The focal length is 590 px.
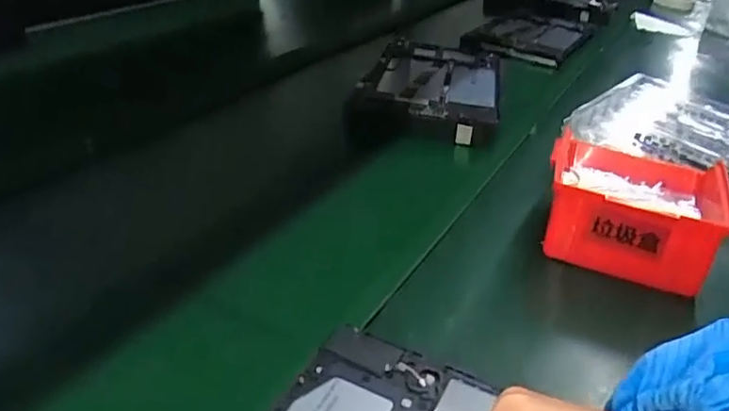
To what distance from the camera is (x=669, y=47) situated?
0.993 metres

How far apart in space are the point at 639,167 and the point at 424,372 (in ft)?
1.010

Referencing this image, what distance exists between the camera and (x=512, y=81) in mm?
775

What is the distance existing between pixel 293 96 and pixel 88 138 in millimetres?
237

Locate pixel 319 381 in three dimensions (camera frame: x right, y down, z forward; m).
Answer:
(-0.022, 0.087, 0.303)

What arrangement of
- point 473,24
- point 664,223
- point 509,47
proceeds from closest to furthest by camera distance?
point 664,223
point 509,47
point 473,24

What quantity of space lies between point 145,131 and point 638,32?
84.8 cm

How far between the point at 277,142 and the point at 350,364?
0.488 m

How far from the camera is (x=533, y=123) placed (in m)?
0.655

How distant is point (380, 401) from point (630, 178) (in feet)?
1.058

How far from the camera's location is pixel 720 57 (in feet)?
3.173

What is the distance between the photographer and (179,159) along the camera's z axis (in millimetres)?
732

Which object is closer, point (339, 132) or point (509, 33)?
point (339, 132)

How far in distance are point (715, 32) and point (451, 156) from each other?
74.7 cm

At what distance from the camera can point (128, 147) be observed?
0.709m

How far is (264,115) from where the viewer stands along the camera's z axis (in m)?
0.748

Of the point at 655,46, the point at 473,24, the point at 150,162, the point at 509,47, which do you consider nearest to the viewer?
the point at 150,162

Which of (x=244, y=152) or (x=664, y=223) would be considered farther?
(x=244, y=152)

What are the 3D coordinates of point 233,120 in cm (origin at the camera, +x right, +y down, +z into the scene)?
(-16.0, -10.6, 73.9)

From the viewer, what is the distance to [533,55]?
841 mm

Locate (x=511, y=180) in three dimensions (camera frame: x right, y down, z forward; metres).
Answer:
(0.134, -0.023, 0.525)

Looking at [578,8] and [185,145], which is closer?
[185,145]

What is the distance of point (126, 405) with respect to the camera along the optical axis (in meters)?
0.334
